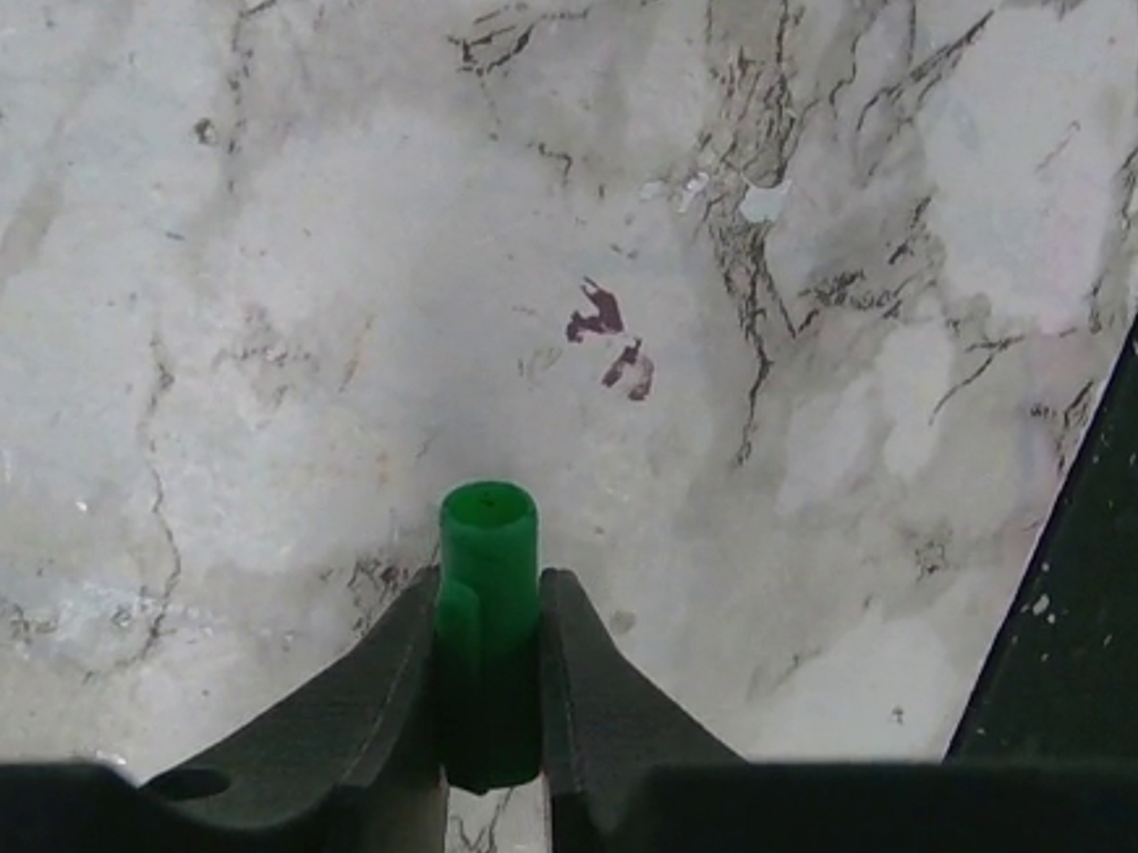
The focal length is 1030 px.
- How far is the green marker at pixel (487, 595) from me, looking through this camera (inches)?
- 4 inches.
